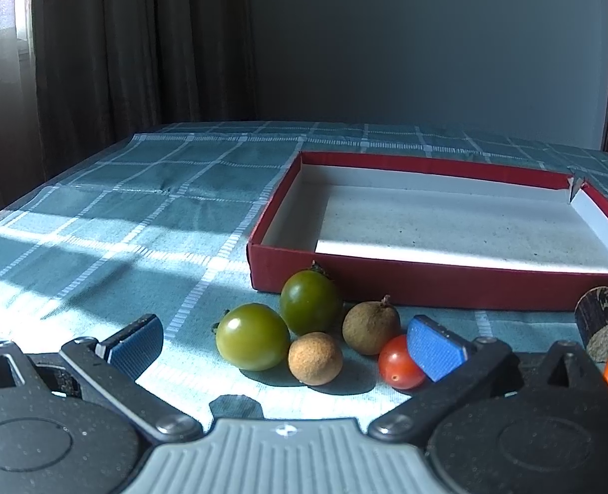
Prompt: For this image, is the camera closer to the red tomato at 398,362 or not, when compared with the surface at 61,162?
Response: yes

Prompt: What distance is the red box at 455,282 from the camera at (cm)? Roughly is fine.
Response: 20

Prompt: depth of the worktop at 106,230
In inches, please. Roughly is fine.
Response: 12

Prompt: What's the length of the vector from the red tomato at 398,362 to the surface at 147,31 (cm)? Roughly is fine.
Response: 96

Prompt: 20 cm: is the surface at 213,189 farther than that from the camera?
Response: yes

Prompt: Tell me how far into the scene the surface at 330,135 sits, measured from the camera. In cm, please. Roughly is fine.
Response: 52

